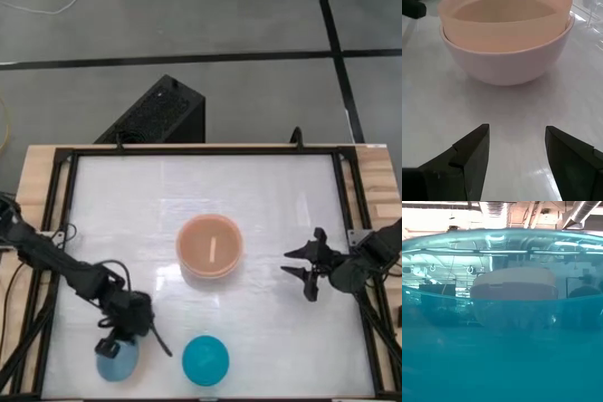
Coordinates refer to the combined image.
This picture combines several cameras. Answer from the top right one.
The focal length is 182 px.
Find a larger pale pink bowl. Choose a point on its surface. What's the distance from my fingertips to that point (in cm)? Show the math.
Where the fingertips would meet: at (517, 132), depth ≈ 10.9 cm
Larger pale pink bowl: at (505, 61), depth ≈ 20.7 cm
Ahead = object depth - fingertip depth = 20.7 - 10.9 = 9.8 cm
Right of the fingertips ≈ -0.5 cm
Down from the fingertips ≈ -6.4 cm
Total distance = sqrt(ahead^2 + right^2 + down^2) = sqrt(9.8^2 + (-0.5)^2 + (-6.4)^2) = 11.7 cm
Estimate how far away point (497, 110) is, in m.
0.255
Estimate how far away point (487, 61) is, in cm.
20.9
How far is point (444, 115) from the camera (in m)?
0.260
